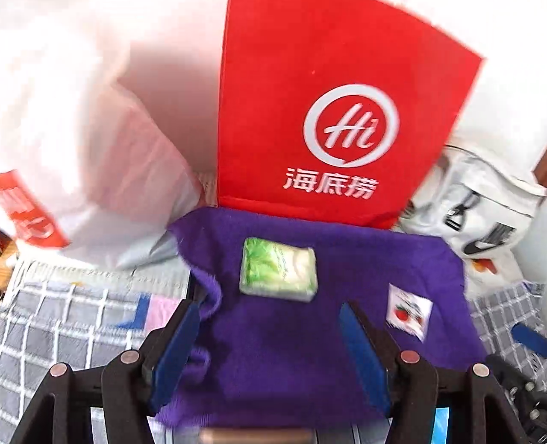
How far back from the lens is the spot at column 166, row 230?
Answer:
around 0.238 metres
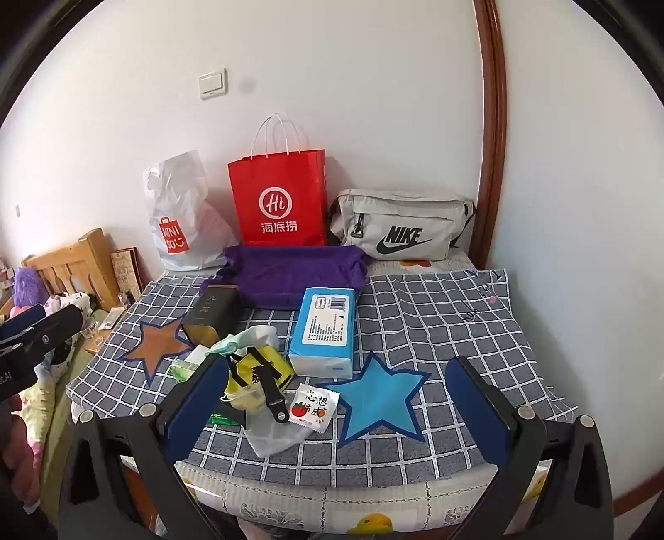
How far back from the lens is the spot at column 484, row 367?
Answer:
around 0.357 metres
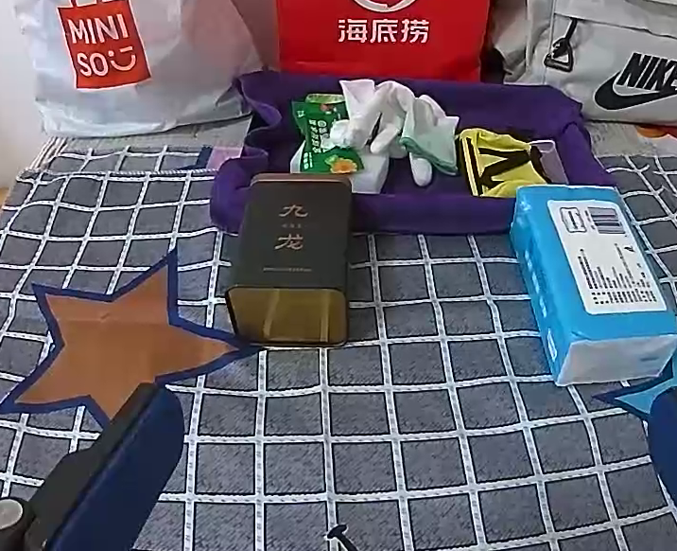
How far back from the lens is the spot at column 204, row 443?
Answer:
around 0.353 metres
